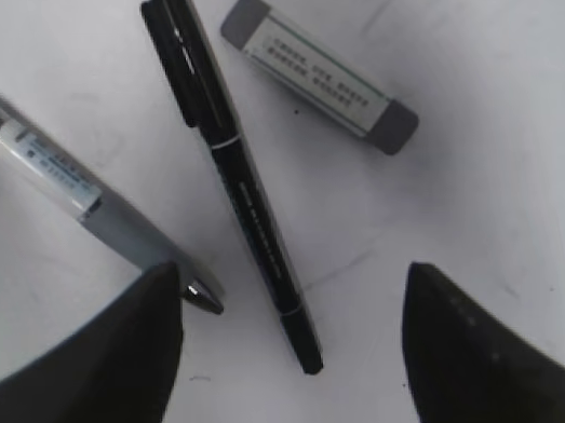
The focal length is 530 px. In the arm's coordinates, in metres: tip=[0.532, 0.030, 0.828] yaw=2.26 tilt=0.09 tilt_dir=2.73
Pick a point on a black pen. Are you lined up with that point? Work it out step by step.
Black pen: at (230, 163)
Going straight down, the gripper lands at: (273, 199)
Error right in the image ~ -0.014 m
Error up in the image ~ 0.015 m
Image right, in the arm's axes = (cos(yaw), sin(yaw)) = (cos(2.26), sin(2.26)) = (-0.636, 0.772)
Image up, in the arm's axes = (-sin(yaw), cos(yaw)) = (-0.772, -0.636)
Move = error right * image right + error up * image up = -0.014 * (-0.636, 0.772) + 0.015 * (-0.772, -0.636) = (-0.003, -0.020) m
Target = tip + move = (0.532, 0.030) + (-0.003, -0.020) = (0.529, 0.010) m
Distance to move = sqrt((-0.003)**2 + (-0.020)**2) = 0.02022 m
Lined up (within 0.02 m)? 0.02022 >= 0.02, so no
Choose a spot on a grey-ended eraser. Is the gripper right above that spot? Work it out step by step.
Grey-ended eraser: at (318, 74)
Going straight down, the gripper lands at: (273, 199)
Error right in the image ~ 0.013 m
Error up in the image ~ 0.042 m
Image right, in the arm's axes = (cos(yaw), sin(yaw)) = (cos(2.26), sin(2.26)) = (-0.636, 0.772)
Image up, in the arm's axes = (-sin(yaw), cos(yaw)) = (-0.772, -0.636)
Move = error right * image right + error up * image up = 0.013 * (-0.636, 0.772) + 0.042 * (-0.772, -0.636) = (-0.041, -0.017) m
Target = tip + move = (0.532, 0.030) + (-0.041, -0.017) = (0.491, 0.013) m
Distance to move = sqrt((-0.041)**2 + (-0.017)**2) = 0.044 m
Lined up (within 0.02 m)? 0.044 >= 0.02, so no
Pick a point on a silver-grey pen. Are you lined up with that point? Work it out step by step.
Silver-grey pen: at (64, 190)
Going straight down, the gripper lands at: (273, 199)
Error right in the image ~ -0.065 m
Error up in the image ~ 0.007 m
Image right, in the arm's axes = (cos(yaw), sin(yaw)) = (cos(2.26), sin(2.26)) = (-0.636, 0.772)
Image up, in the arm's axes = (-sin(yaw), cos(yaw)) = (-0.772, -0.636)
Move = error right * image right + error up * image up = -0.065 * (-0.636, 0.772) + 0.007 * (-0.772, -0.636) = (0.036, -0.055) m
Target = tip + move = (0.532, 0.030) + (0.036, -0.055) = (0.568, -0.025) m
Distance to move = sqrt(0.036**2 + (-0.055)**2) = 0.066 m
Lined up (within 0.02 m)? 0.066 >= 0.02, so no
